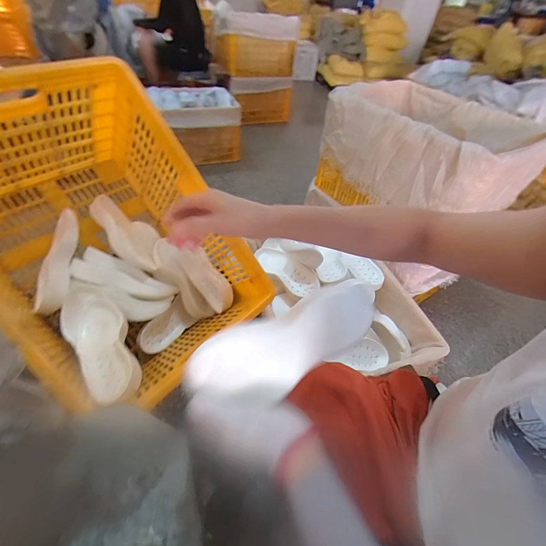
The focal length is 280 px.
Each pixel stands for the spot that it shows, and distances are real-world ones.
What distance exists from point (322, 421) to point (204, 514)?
676 mm

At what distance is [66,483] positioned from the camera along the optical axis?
487 mm

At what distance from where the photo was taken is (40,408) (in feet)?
1.166

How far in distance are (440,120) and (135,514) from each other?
64.35 inches

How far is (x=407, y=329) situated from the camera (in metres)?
0.918

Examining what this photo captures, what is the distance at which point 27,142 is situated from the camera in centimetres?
67.6

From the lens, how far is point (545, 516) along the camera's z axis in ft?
0.692

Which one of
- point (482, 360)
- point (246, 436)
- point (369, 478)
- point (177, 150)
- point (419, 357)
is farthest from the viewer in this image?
point (482, 360)

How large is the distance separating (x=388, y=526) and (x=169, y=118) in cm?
245.0

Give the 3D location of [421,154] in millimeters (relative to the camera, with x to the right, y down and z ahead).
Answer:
(452, -359, 835)

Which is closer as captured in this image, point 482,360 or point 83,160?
point 83,160

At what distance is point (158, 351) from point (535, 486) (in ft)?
2.759

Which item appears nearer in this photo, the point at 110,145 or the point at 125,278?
the point at 125,278

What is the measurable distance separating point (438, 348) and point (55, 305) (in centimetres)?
105.0

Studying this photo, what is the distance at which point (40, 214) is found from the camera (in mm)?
854

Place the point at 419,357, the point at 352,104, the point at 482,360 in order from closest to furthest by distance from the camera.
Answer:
the point at 419,357 → the point at 352,104 → the point at 482,360

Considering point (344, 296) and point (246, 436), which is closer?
point (246, 436)

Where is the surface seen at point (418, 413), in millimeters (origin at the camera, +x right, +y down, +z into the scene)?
(221, 214, 418)

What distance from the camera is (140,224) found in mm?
916

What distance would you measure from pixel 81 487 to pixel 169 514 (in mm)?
165

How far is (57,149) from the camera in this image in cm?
76.8

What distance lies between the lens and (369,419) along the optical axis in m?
0.415

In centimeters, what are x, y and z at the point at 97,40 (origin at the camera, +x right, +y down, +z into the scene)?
(-95.8, -126.4, 149.8)
